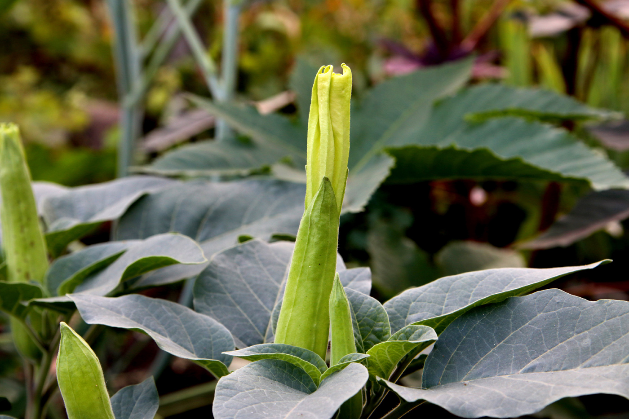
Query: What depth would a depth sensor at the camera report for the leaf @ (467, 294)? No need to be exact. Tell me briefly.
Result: I'd estimate 28 cm.
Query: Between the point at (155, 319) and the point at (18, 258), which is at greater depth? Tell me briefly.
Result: I'd go with the point at (18, 258).
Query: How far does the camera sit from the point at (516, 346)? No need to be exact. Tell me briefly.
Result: I'd estimate 25 cm.
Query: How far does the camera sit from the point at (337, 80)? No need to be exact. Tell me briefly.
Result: About 24 cm from the camera.
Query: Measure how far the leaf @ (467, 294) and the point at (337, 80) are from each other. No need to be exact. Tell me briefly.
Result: Around 10 cm.
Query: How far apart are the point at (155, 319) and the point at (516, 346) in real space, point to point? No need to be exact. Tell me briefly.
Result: I'd say 14 cm.
